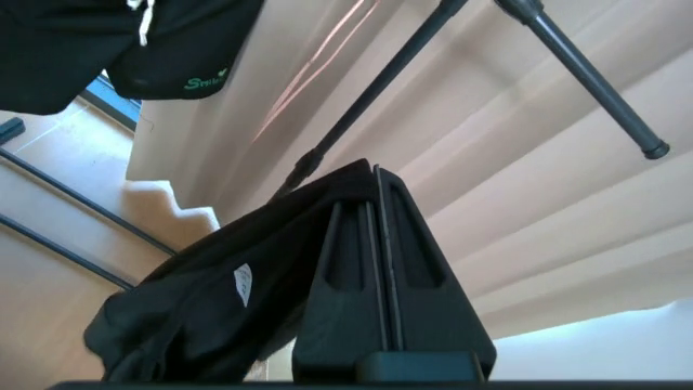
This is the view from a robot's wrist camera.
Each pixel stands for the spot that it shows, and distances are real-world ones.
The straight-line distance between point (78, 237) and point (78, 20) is 78.9 cm.
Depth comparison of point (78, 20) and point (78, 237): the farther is point (78, 237).
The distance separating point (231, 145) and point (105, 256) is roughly 53.0 cm.
